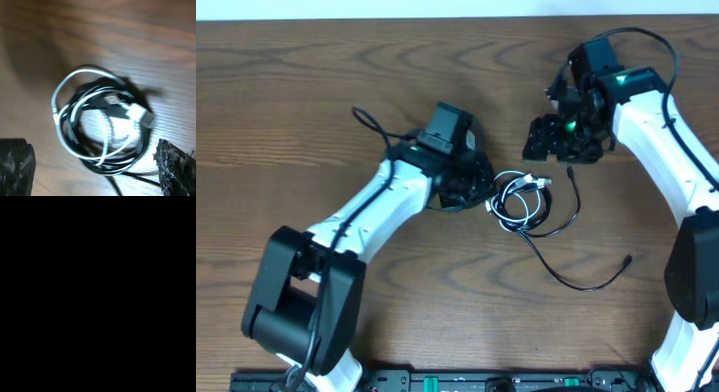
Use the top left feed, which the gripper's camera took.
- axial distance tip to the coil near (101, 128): 11.0 cm
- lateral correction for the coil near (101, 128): Right
